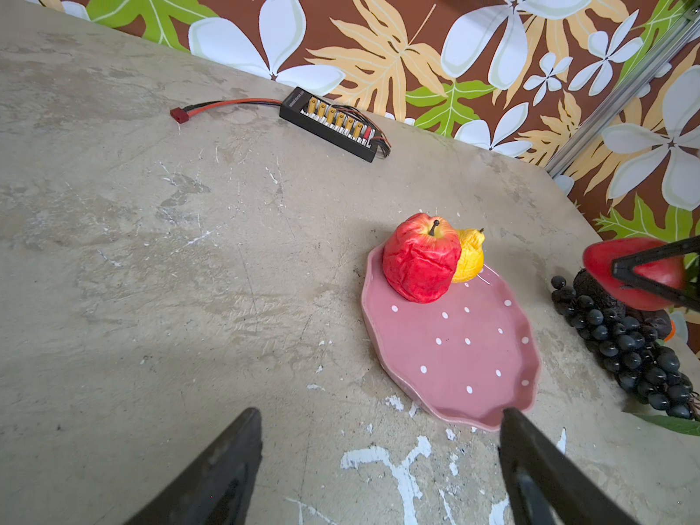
> Which way, up or down in the image, would the green leaf at pixel <682, 425> have to slide to end up at the smooth red strawberry at pixel <607, 260>?
Up
> Looking at the image, are the gripper's fingertips to the left or to the right of the green leaf at pixel <682, 425>?
Left
> To line up with the smooth red strawberry at pixel <607, 260>, does the gripper go right or left?
Right
